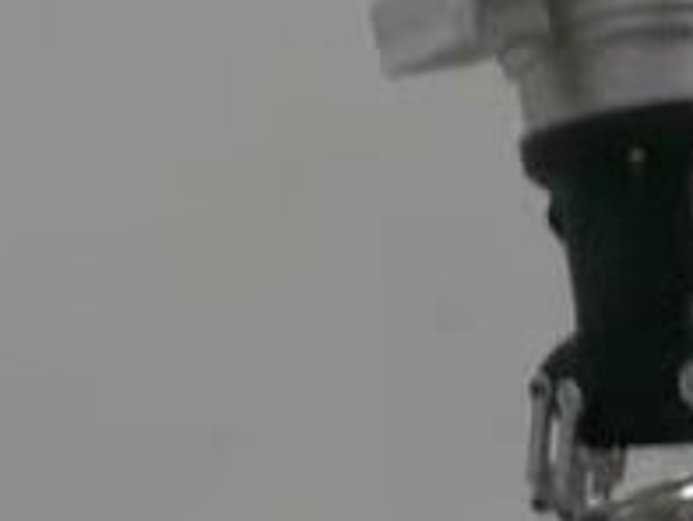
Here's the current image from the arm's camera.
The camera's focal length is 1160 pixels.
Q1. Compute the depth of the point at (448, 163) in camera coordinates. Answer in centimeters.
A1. The point at (448, 163) sits about 74.4 centimeters away.

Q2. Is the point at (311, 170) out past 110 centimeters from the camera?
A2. No.

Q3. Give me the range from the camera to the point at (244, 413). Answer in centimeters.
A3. 70.4 centimeters from the camera.

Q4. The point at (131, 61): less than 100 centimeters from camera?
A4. Yes.

